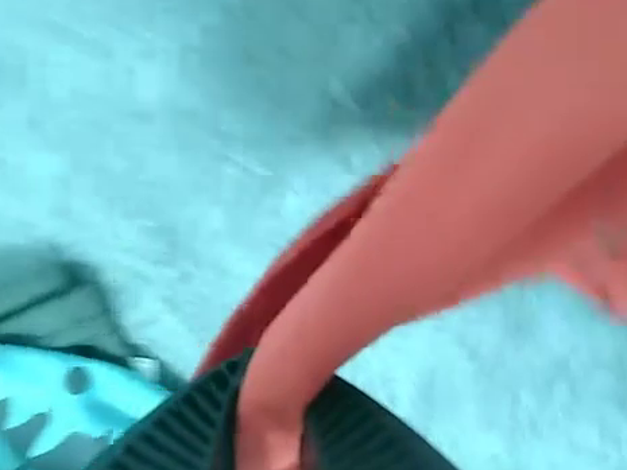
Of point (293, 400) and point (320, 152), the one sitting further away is point (320, 152).
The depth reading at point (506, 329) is 219 mm.
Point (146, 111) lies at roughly 207 mm from the camera.
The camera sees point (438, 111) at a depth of 199 mm.
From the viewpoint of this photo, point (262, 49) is 198 mm away.
